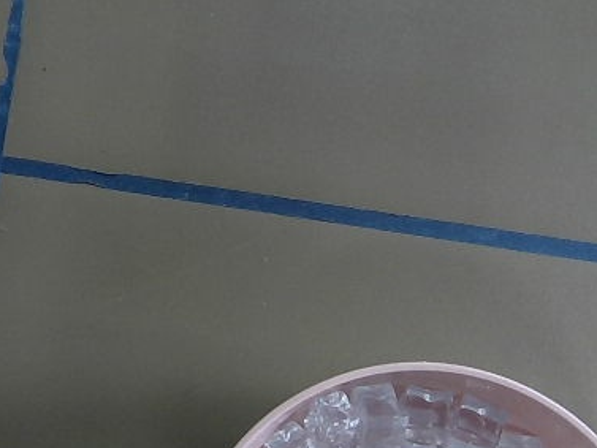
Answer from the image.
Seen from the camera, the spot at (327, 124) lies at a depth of 41.1 cm.
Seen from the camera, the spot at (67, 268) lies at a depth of 41.2 cm.
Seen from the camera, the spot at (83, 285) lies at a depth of 41.0 cm.
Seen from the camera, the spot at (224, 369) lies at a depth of 40.3 cm.
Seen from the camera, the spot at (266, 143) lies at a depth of 41.2 cm.
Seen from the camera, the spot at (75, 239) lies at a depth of 41.3 cm.
